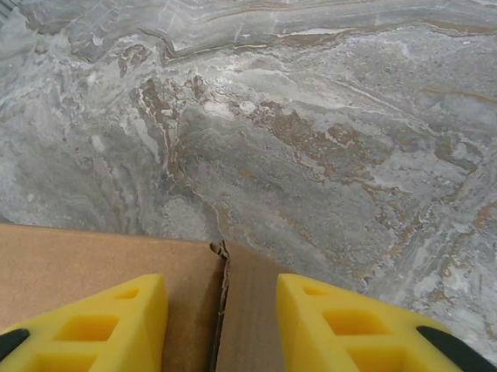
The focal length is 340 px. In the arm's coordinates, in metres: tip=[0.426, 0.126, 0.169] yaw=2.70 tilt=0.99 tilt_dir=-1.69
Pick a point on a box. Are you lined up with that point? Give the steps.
Box: at (5, 273)
Spot straight below the gripper: (226, 292)
Offset right in the image ≈ -0.091 m
Offset up in the image ≈ 0.011 m
Image right, in the arm's axes = (cos(yaw), sin(yaw)) = (cos(2.70), sin(2.70)) = (-0.904, 0.427)
Image up, in the arm's axes = (-sin(yaw), cos(yaw)) = (-0.427, -0.904)
Move = offset right × image right + offset up × image up = -0.091 × (-0.904, 0.427) + 0.011 × (-0.427, -0.904) = (0.078, -0.049) m
Target = tip + move = (0.426, 0.126) + (0.078, -0.049) = (0.504, 0.077) m
Length of the move = √(0.078² + (-0.049)²) = 0.092 m
Lined up (within 0.02 m)? 0.092 ≥ 0.02, so no
